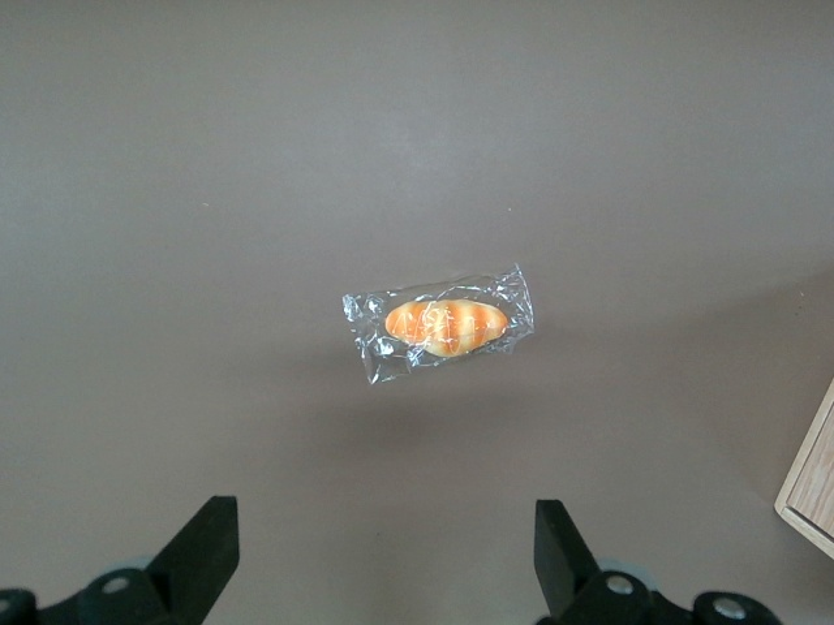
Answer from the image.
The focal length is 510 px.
Input: How far must the arm move sideways so the gripper is aligned with the roll at x=446, y=327?
(A) 4.1 cm left
(B) 4.1 cm right
Output: B
Input: How much distance separates the camera from the roll at x=446, y=327?
(A) 53.4 cm
(B) 105.5 cm
(C) 208.4 cm
Output: A
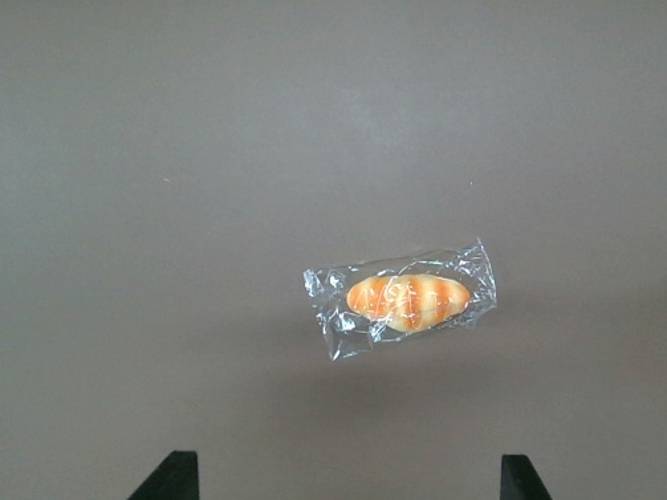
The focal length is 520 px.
Input: How far must the arm move sideways so the gripper is aligned with the wrapped bread roll at x=405, y=300?
(A) 3.6 cm left
(B) 3.6 cm right
Output: B
Input: How much distance separates the camera from the wrapped bread roll at x=405, y=300?
(A) 13.0 cm
(B) 26.4 cm
(C) 53.8 cm
Output: C
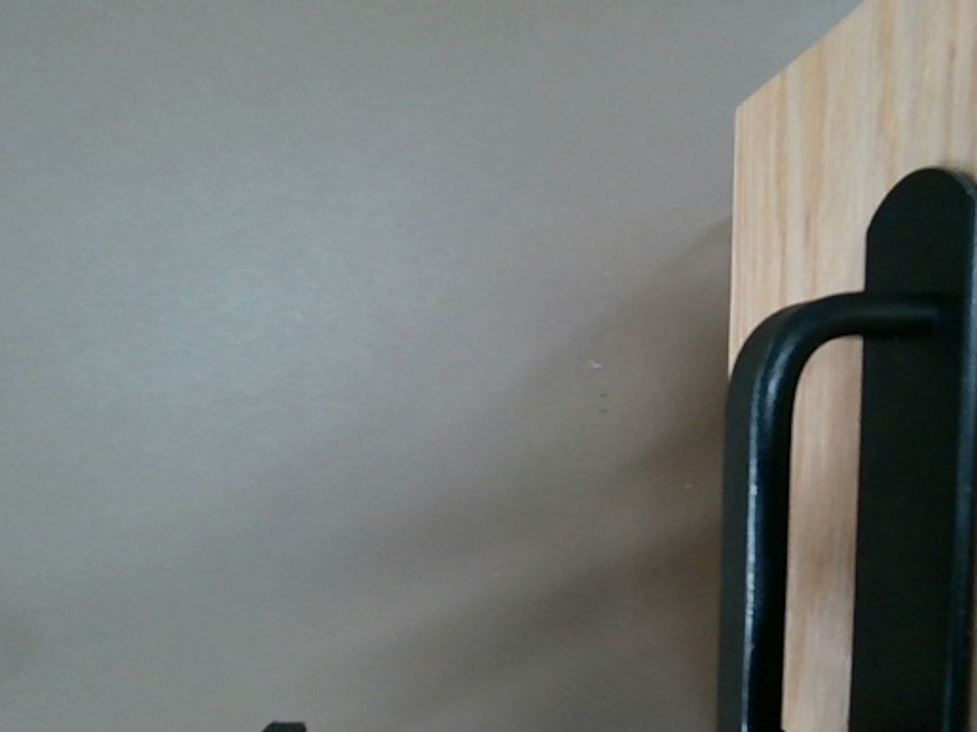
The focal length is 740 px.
Input: How far must the arm move sideways so the gripper is aligned with the handle at x=757, y=607?
(A) 4.1 cm right
(B) 4.1 cm left
Output: A
Input: How much distance separates the camera from the handle at x=757, y=607?
(A) 23.3 cm
(B) 11.4 cm
Output: B
